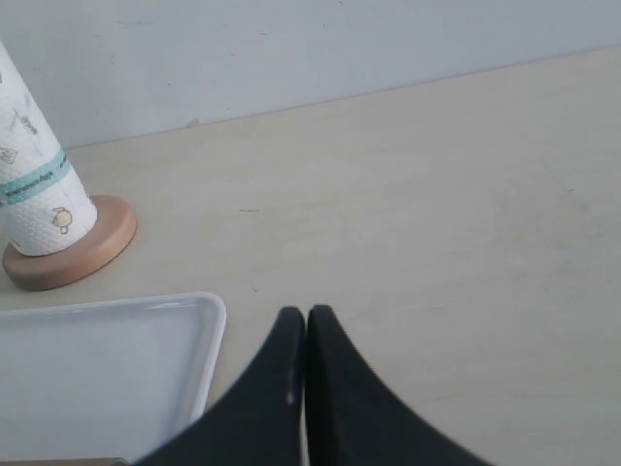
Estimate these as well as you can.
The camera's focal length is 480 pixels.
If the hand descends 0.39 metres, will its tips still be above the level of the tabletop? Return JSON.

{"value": false}

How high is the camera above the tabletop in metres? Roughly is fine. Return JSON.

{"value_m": 0.27}

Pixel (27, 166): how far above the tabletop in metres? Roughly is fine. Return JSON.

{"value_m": 0.11}

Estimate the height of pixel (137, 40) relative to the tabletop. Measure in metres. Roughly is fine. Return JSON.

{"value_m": 0.13}

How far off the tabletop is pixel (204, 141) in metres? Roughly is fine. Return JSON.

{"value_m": 0.00}

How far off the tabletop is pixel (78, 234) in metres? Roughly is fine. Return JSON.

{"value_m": 0.03}

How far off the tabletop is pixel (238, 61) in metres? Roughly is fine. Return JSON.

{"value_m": 0.08}

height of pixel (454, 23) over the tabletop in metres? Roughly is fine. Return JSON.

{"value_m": 0.07}

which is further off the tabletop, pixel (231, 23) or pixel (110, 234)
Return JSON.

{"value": "pixel (231, 23)"}

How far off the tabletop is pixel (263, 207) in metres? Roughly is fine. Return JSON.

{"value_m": 0.00}

